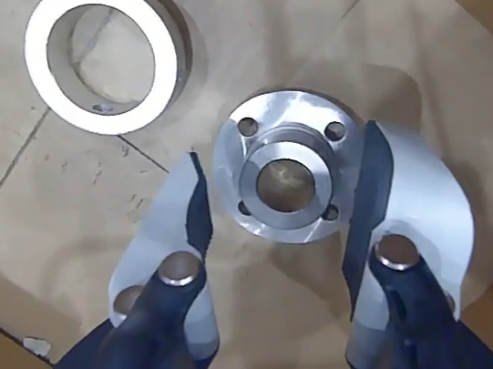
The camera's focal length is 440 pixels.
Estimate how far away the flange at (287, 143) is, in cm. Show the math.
Actual size: about 5.5 cm
Endpoints: (272, 239), (297, 90)
Size in the image = sqrt((297 - 272)^2 + (239 - 90)^2) = 151 px
Distance from the camera = focal length * actual size / size in the image = 440 * 5.5 / 151 = 16.0 cm
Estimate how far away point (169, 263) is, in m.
0.09
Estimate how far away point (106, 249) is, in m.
0.18
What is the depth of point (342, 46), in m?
0.15
